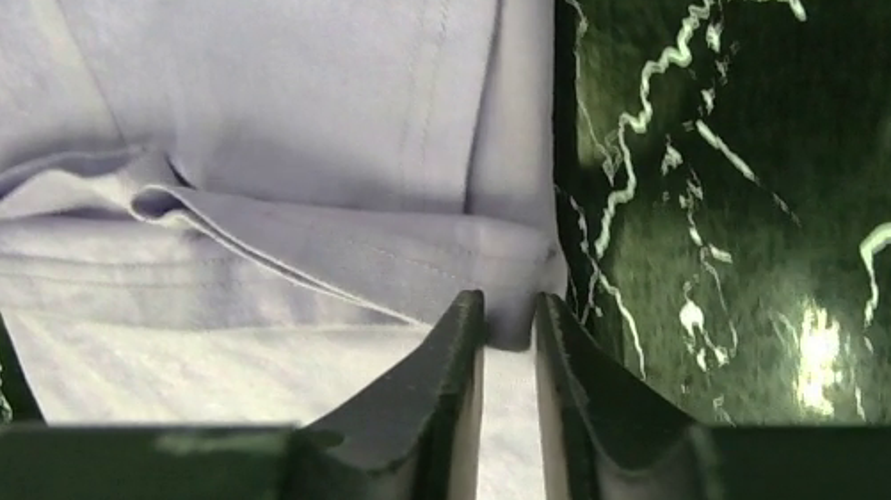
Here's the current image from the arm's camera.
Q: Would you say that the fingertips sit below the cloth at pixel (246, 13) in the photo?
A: yes
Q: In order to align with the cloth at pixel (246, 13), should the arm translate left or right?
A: left
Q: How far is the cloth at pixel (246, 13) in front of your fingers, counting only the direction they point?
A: 7.8cm
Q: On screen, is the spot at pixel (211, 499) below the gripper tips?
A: yes
